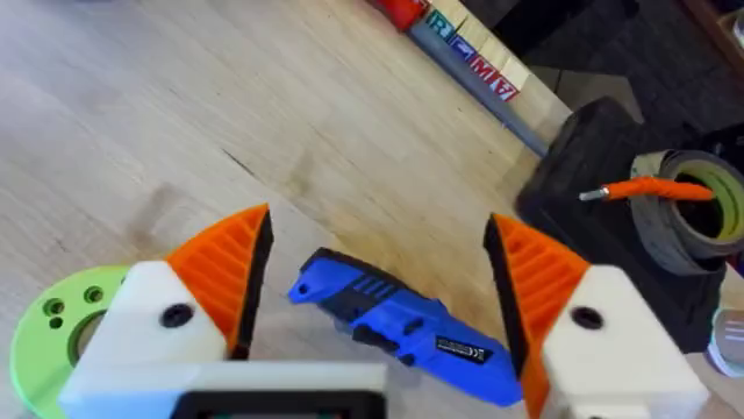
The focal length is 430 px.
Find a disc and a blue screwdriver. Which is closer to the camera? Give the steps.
Disc: pixel (58, 332), depth ≈ 23.6 cm
Blue screwdriver: pixel (400, 326), depth ≈ 30.2 cm
Compare the depths: 23.6 < 30.2
Closer: disc
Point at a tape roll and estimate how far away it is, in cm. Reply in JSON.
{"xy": [686, 210], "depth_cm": 42.0}
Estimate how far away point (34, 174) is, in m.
0.268
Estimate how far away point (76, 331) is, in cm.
24.3
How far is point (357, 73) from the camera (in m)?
0.397
